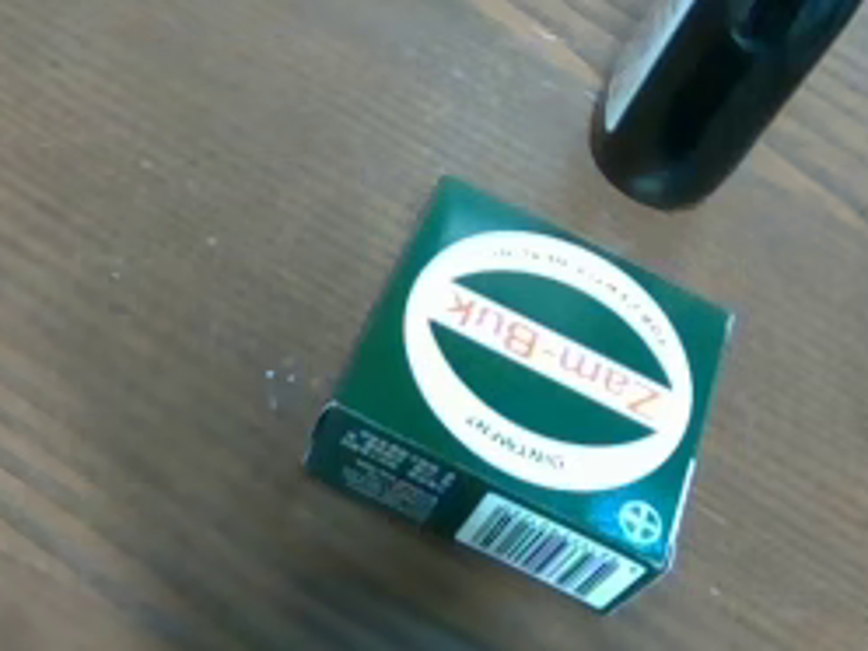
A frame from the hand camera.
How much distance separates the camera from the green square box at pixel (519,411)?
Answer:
20.0cm
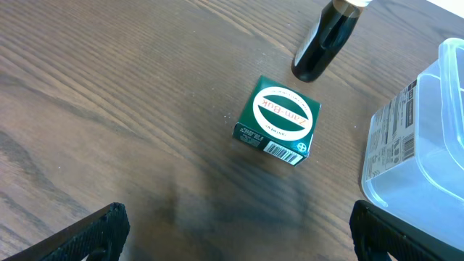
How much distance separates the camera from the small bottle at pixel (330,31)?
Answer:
21.4cm
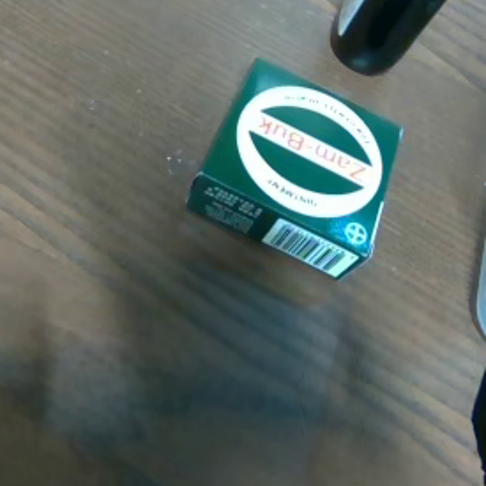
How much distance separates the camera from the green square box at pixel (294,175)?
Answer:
20.0cm
